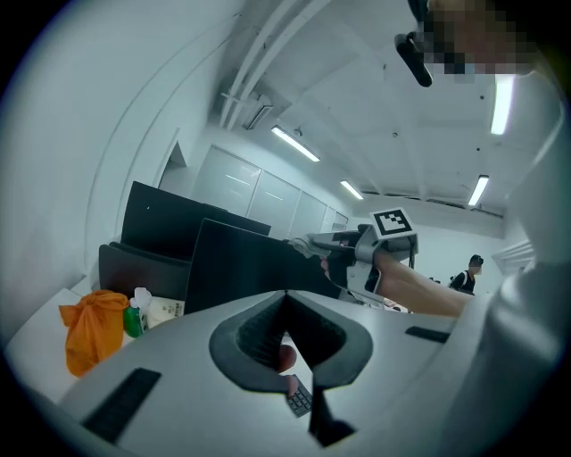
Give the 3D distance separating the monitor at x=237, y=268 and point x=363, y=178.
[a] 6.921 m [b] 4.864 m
[b]
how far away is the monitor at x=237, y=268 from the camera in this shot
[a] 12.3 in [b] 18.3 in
[a]
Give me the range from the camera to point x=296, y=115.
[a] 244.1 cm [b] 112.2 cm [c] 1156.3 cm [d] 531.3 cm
[a]
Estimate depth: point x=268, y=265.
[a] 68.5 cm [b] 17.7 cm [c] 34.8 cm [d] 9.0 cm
[c]
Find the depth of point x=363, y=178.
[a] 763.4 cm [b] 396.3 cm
[b]
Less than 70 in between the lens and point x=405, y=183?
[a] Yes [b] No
[b]
